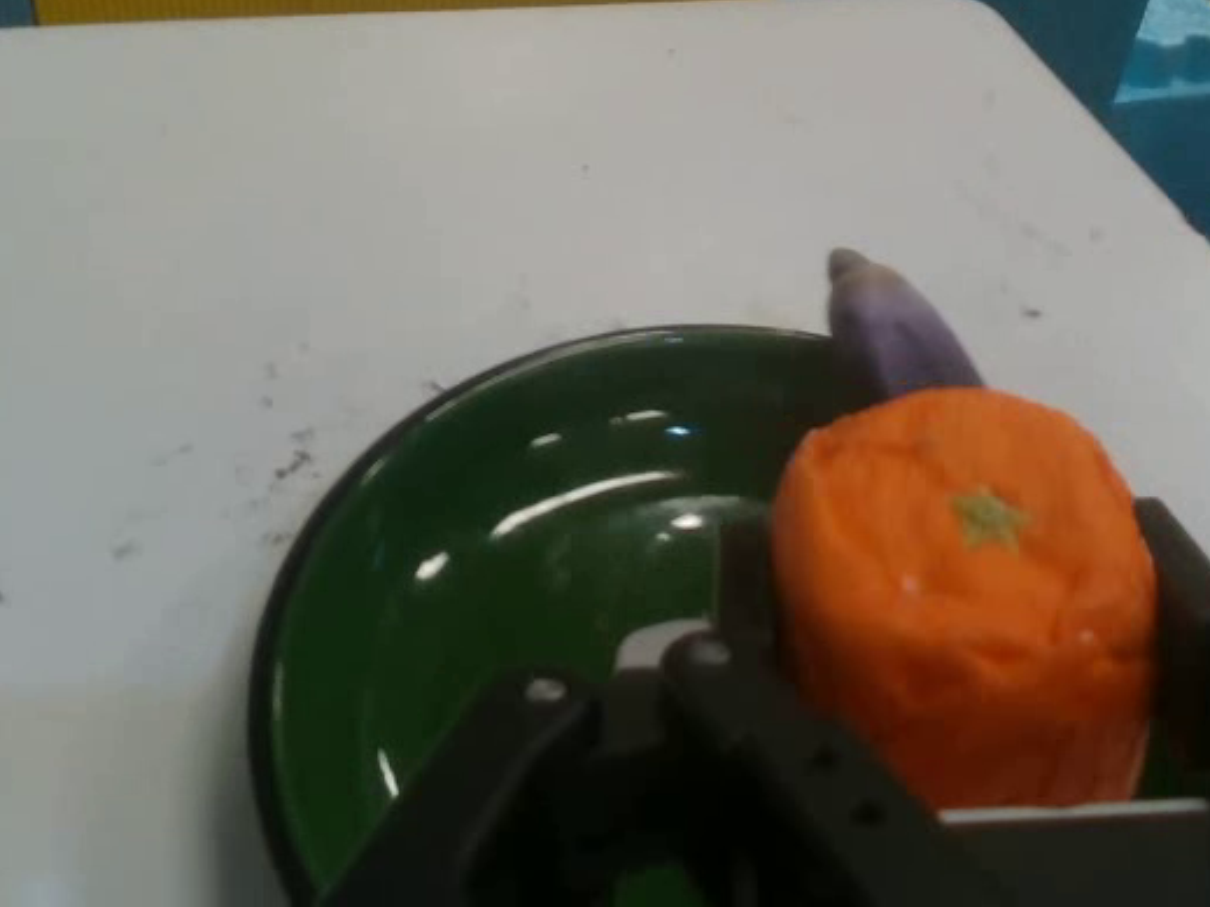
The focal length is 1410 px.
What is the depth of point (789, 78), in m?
0.59
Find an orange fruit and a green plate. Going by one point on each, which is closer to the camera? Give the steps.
Orange fruit: at (966, 581), depth ≈ 15.8 cm
Green plate: at (483, 581), depth ≈ 36.5 cm
Compare the depths: 15.8 < 36.5
Closer to the camera: orange fruit
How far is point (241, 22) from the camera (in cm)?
57.9
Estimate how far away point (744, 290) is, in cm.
47.9
